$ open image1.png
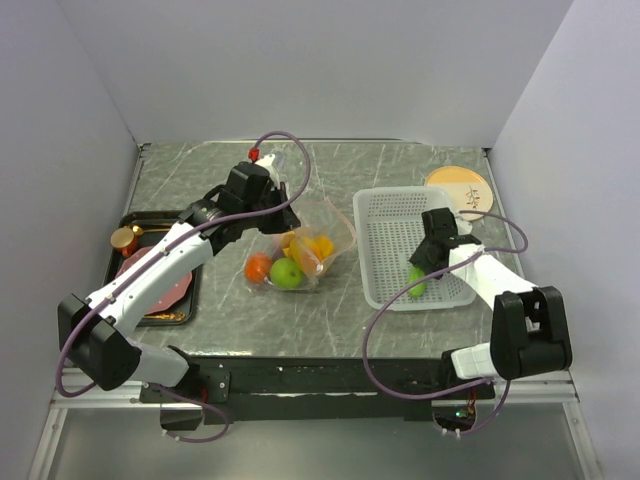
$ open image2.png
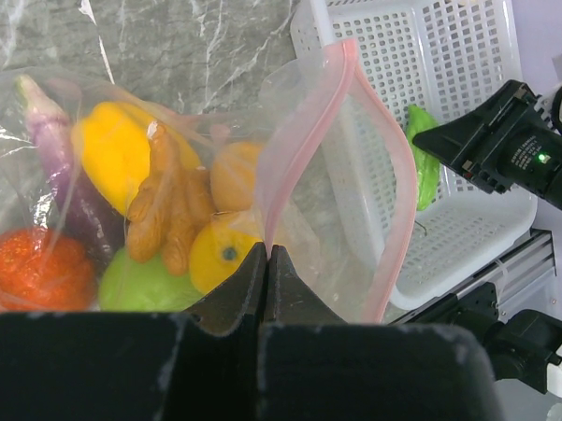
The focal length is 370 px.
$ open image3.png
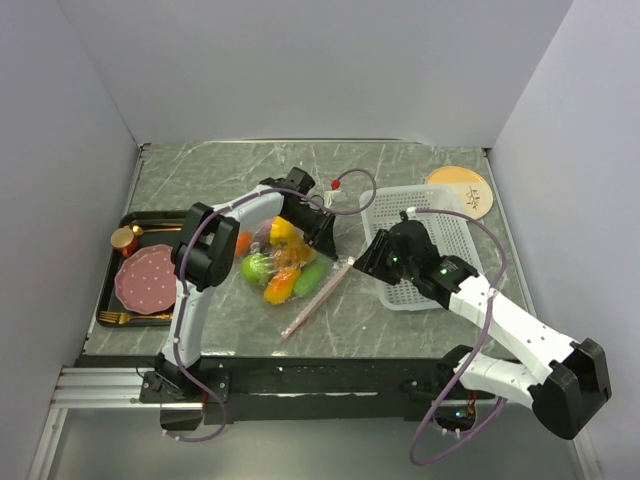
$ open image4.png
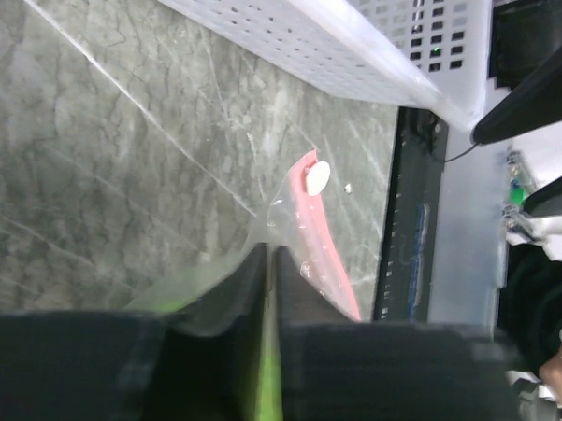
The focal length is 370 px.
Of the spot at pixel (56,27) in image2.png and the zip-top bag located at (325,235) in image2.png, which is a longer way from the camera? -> zip-top bag located at (325,235) in image2.png
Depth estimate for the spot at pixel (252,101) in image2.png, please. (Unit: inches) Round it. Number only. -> 15
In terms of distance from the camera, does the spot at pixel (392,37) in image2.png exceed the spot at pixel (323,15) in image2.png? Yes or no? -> Yes.
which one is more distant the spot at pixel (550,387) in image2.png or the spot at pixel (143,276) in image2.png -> spot at pixel (550,387) in image2.png
